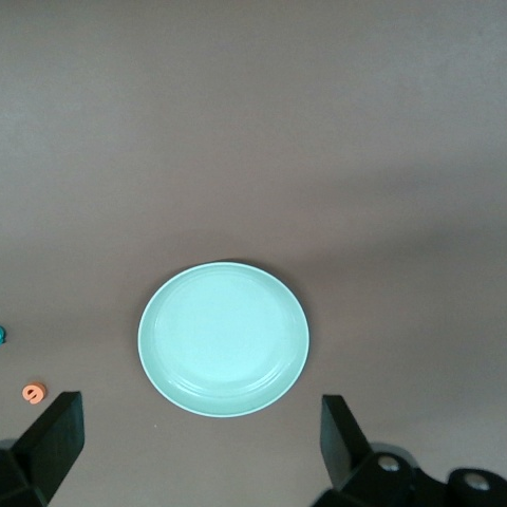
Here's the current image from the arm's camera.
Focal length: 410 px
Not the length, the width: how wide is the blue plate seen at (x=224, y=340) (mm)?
approx. 197 millimetres

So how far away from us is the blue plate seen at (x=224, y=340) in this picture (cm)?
approx. 49.8 centimetres

